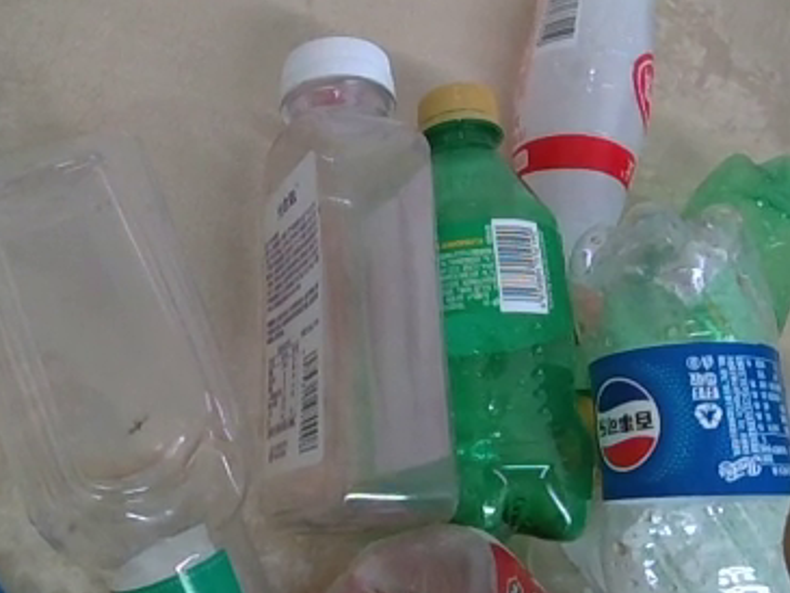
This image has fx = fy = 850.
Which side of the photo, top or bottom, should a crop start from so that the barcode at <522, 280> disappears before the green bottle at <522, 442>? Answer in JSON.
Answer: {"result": "top"}
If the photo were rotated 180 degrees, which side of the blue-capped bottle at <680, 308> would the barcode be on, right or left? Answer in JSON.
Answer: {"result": "right"}
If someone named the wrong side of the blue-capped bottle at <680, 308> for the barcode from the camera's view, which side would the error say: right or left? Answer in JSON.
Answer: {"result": "right"}
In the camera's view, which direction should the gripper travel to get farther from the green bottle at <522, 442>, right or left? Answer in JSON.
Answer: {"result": "left"}
